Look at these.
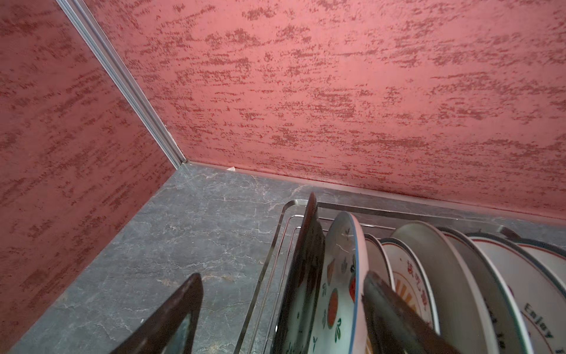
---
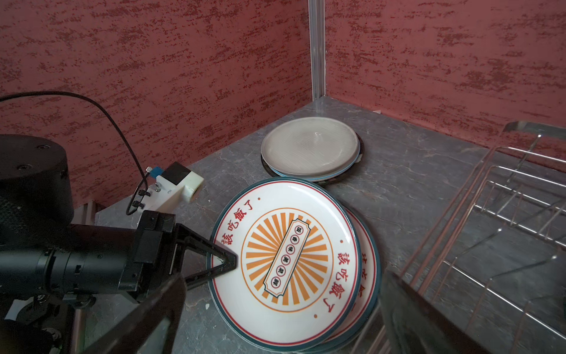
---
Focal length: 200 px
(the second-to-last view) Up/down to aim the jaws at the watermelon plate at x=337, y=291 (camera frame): down
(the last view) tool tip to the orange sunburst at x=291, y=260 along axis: 119 millimetres
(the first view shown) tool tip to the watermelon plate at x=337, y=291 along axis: 86 millimetres
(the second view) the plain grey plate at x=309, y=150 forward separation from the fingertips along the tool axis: 350 millimetres
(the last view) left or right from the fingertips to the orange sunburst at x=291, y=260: right
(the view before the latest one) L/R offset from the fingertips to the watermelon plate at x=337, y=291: right: 69 millimetres
